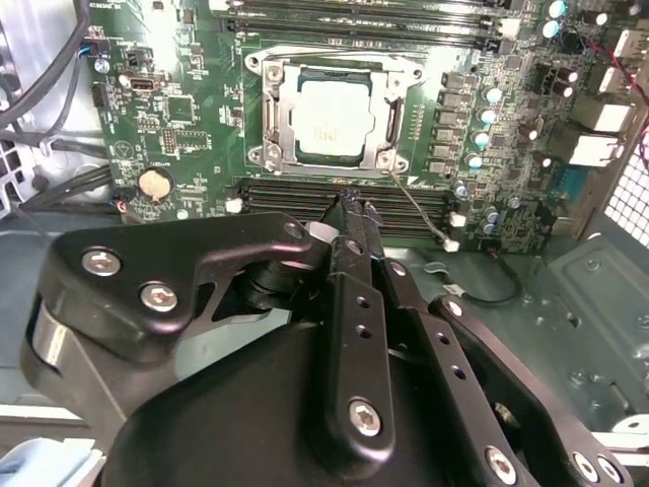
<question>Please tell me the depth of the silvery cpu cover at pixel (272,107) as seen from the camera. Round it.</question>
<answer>24 centimeters, roughly.</answer>
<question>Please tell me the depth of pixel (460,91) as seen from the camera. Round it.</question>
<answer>23 centimeters, roughly.</answer>
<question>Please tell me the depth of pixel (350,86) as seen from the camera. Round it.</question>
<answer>23 centimeters, roughly.</answer>
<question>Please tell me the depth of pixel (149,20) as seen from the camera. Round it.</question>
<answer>22 centimeters, roughly.</answer>
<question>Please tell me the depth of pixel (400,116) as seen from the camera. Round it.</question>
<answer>24 centimeters, roughly.</answer>
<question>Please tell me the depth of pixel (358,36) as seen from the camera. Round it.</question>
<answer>22 centimeters, roughly.</answer>
